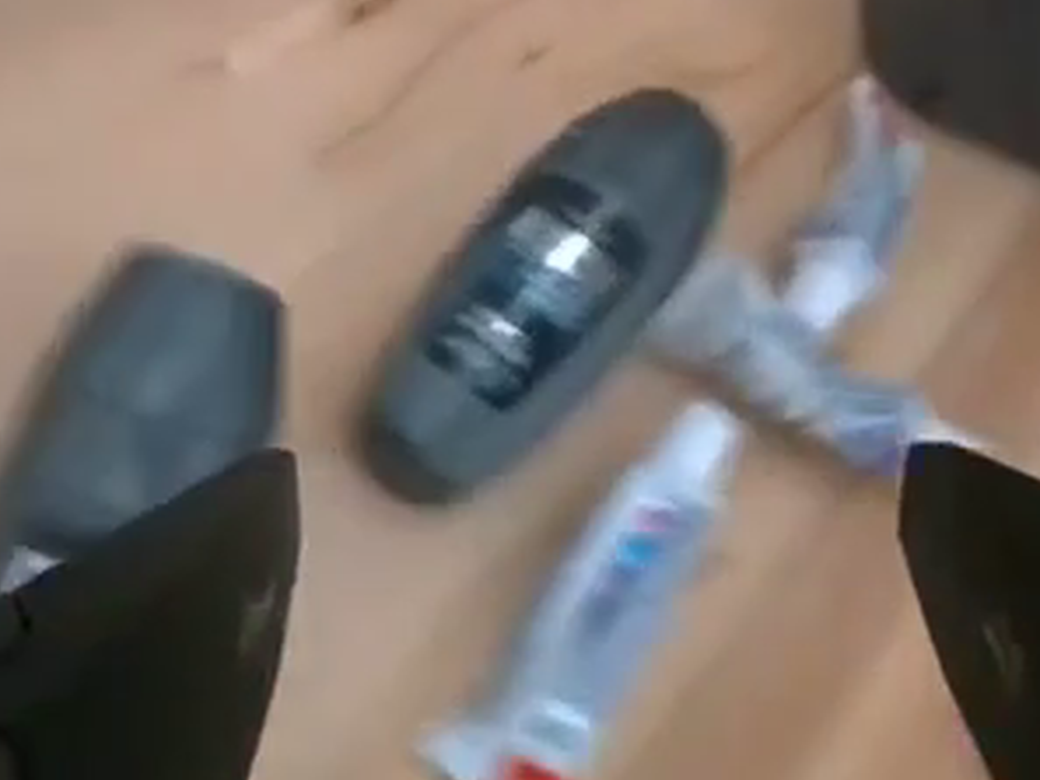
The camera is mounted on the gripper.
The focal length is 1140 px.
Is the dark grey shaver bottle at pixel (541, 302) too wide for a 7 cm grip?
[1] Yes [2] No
2
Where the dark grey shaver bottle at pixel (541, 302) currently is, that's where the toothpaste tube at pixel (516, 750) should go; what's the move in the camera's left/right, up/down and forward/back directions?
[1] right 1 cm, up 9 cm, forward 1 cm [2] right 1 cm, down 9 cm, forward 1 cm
1
